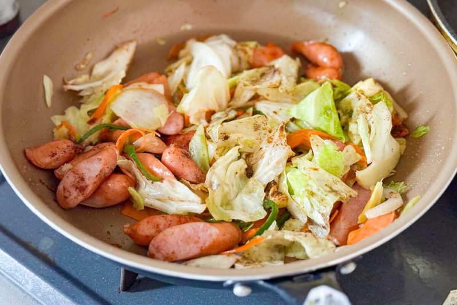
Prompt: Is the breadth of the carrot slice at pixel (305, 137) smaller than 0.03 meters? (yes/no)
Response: Yes

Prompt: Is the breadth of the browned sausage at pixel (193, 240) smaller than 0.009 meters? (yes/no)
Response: No

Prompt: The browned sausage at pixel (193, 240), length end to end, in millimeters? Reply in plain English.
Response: The actual length of the browned sausage at pixel (193, 240) is close to 56 millimeters.

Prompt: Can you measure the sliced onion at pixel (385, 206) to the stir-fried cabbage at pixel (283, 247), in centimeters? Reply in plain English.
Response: The segment joining the sliced onion at pixel (385, 206) and the stir-fried cabbage at pixel (283, 247) has a length of 7.0 centimeters.

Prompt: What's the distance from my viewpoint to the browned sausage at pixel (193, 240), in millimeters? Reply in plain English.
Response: The range from the camera to the browned sausage at pixel (193, 240) is 430 millimeters.

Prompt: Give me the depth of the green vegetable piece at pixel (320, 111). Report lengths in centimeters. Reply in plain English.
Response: The range from the camera to the green vegetable piece at pixel (320, 111) is 51.0 centimeters.

